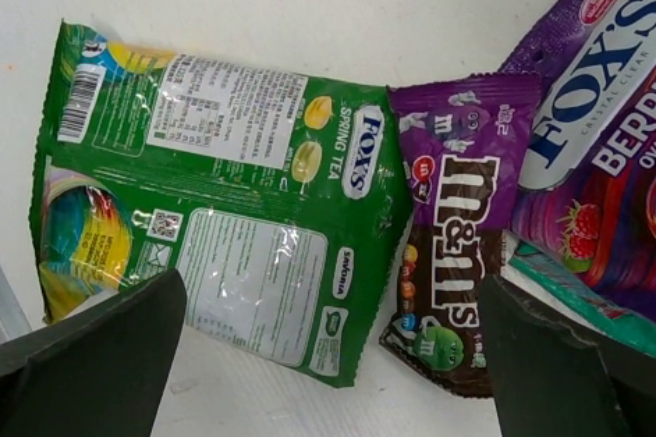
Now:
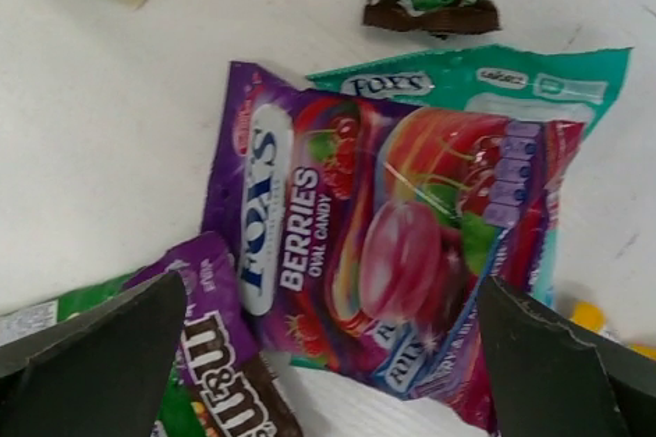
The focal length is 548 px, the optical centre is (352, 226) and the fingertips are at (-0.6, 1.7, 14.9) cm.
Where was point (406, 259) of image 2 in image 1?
out of view
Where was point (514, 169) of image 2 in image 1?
out of view
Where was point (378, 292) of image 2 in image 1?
out of view
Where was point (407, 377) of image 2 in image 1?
out of view
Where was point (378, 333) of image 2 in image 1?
out of view
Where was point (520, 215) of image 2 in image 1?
out of view
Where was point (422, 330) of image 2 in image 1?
out of view
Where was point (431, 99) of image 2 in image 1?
out of view
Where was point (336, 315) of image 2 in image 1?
[652, 216]
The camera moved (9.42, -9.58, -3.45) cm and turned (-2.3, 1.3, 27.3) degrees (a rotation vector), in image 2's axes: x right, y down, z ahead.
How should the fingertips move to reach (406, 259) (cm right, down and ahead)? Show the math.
Same point in image 1: out of view, so can't triangulate
Estimated depth ≈ 21.1 cm
Right of the camera = (x - centre x) × depth / focal length = (406 - 352) × 21.1 / 548 = 2.1 cm
Down from the camera = (y - centre y) × depth / focal length = (259 - 226) × 21.1 / 548 = 1.3 cm
Offset = (right, down, depth) - fingertips = (2.1, 1.3, 21.1) - (-0.6, 1.7, 14.9) = (2.7, -0.4, 6.2) cm
Between the fingers? no
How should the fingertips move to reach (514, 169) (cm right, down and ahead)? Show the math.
Same point in image 1: out of view, so can't triangulate
Estimated depth ≈ 19.4 cm
Right of the camera = (x - centre x) × depth / focal length = (514 - 352) × 19.4 / 548 = 5.7 cm
Down from the camera = (y - centre y) × depth / focal length = (169 - 226) × 19.4 / 548 = -2.0 cm
Offset = (right, down, depth) - fingertips = (5.7, -2.0, 19.4) - (-0.6, 1.7, 14.9) = (6.3, -3.7, 4.5) cm
Between the fingers? no
